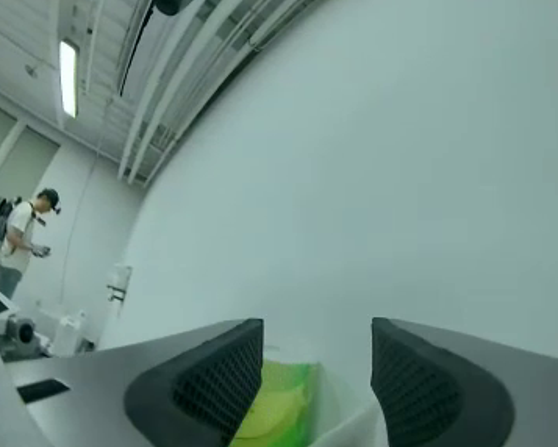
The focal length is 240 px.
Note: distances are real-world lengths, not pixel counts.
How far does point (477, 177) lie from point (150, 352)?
0.234m

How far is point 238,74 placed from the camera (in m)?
1.482

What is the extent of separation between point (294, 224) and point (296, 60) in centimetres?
60.2

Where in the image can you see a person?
[21,221]

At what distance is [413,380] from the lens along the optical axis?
2.75 inches

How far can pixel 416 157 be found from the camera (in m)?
0.206

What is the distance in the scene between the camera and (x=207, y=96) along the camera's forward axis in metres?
1.530

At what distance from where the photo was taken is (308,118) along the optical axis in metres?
0.413

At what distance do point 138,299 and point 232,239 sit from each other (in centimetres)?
89.3

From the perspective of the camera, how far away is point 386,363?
3.54 inches

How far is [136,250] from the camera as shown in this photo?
1.723m

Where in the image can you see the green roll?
(268, 413)

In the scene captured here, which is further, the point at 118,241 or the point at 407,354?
the point at 118,241

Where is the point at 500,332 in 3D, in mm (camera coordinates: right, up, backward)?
(140, -75, -107)

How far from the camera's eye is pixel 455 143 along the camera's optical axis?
0.175 m

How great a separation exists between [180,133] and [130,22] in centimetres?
103.7

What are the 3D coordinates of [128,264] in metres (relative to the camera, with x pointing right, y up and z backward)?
(-1.288, -0.365, -1.901)

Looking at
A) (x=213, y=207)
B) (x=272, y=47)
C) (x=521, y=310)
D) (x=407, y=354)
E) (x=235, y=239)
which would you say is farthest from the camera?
(x=272, y=47)

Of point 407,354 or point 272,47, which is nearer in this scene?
point 407,354
